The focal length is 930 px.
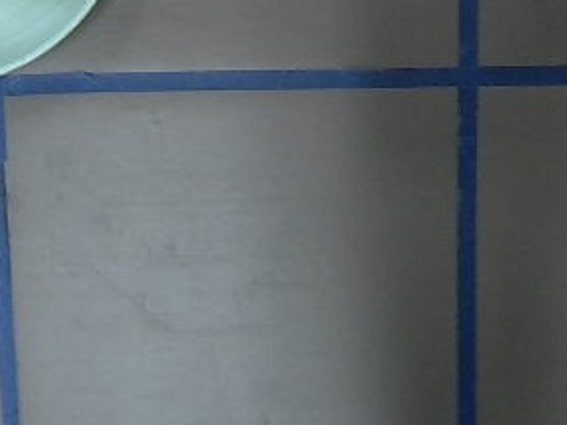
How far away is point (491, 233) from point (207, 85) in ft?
0.539

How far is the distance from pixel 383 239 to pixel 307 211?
4.2cm

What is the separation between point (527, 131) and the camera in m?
0.470

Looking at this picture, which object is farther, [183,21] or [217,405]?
[217,405]

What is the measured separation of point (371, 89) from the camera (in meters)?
0.467

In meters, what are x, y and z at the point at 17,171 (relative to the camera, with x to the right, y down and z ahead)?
(-0.137, -0.021, 0.475)

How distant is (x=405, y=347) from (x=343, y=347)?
32 mm

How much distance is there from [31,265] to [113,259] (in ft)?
0.142

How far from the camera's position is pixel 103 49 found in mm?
465

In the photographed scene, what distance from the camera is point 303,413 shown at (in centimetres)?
49.4

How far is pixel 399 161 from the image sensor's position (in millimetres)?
473

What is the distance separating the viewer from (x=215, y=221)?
1.570 feet

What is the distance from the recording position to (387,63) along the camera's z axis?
18.32 inches

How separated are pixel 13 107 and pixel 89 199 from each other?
6.1cm

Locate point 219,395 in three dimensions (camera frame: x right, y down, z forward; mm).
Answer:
(-34, 97, 493)

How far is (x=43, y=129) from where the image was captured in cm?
47.2

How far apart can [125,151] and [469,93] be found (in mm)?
178

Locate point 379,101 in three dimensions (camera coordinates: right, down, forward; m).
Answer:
(0.049, -0.056, 0.468)

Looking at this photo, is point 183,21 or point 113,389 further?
point 113,389

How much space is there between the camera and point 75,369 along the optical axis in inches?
19.35
